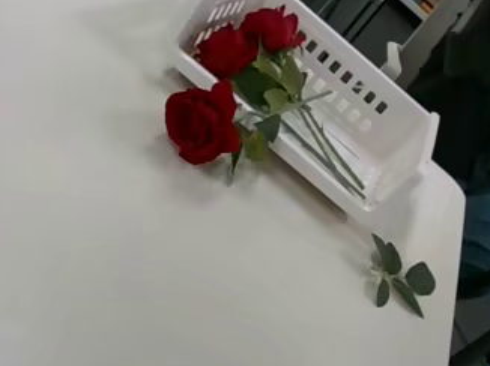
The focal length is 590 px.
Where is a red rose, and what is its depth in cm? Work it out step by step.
Location: (196, 125)
Edges: (194, 88), (212, 161)
Span in the image = sqrt((212 - 194)**2 + (161 - 88)**2) = 75 px
True span ~ 8.1 cm
Depth = focal length * true span / span in the image = 590 * 8.1 / 75 = 63.7 cm
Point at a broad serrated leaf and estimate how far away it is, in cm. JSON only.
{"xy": [388, 255], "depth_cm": 75.4}
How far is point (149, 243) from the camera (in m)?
0.528
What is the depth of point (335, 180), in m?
0.753
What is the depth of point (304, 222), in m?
0.713
